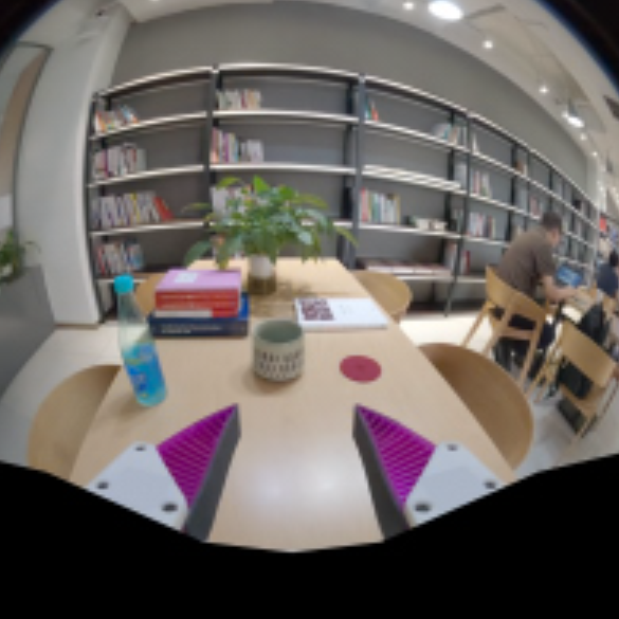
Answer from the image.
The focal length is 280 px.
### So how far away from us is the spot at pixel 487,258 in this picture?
2.68 m

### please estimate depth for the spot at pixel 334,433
0.41 m

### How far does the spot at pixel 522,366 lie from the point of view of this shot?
1.40 m

